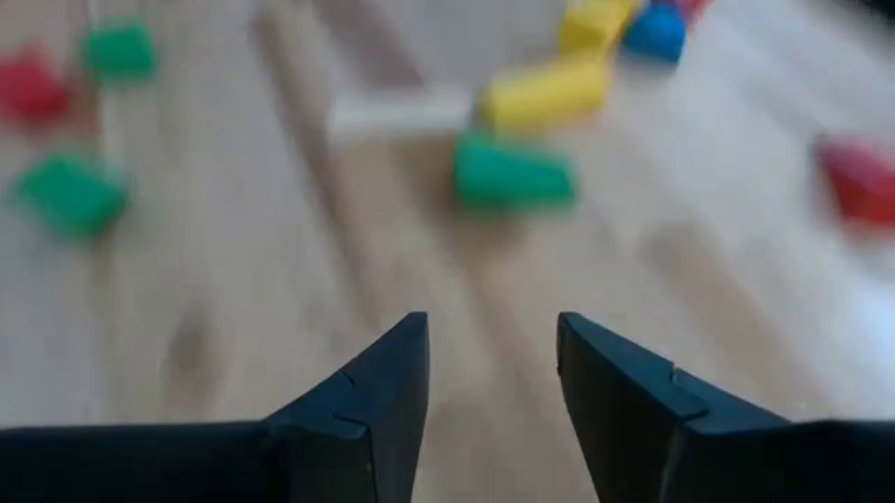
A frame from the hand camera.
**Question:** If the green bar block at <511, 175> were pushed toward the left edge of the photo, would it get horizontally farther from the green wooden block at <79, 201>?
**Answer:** no

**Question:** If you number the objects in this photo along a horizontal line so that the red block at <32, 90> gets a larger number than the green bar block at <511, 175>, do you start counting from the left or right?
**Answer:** right

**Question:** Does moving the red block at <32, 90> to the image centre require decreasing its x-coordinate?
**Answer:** no

